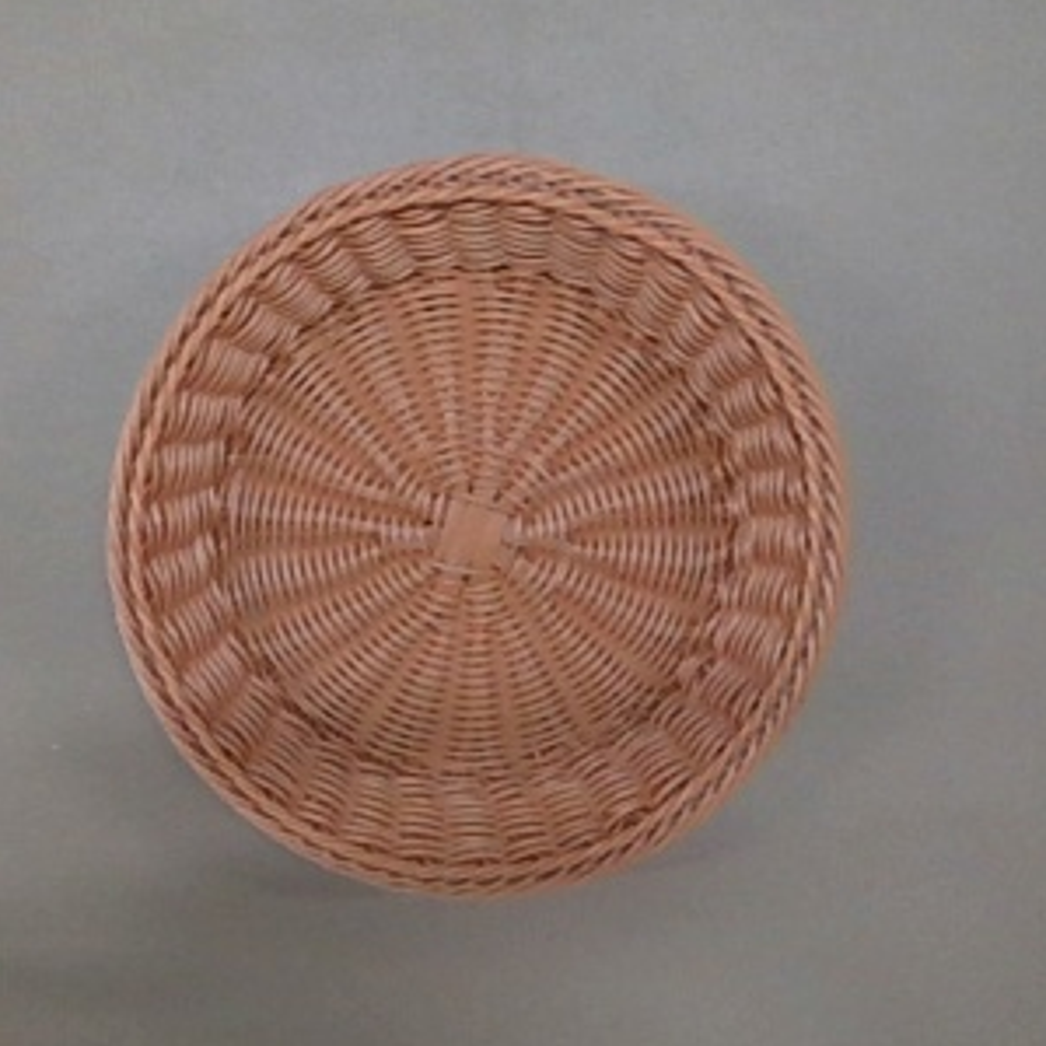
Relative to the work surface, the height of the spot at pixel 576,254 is 4 centimeters.
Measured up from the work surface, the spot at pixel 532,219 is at 5 centimeters.
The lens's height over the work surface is 60 centimeters.
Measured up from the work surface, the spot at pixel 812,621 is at 6 centimeters.
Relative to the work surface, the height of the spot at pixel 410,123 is 0 centimeters.
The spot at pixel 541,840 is 4 centimeters above the work surface.
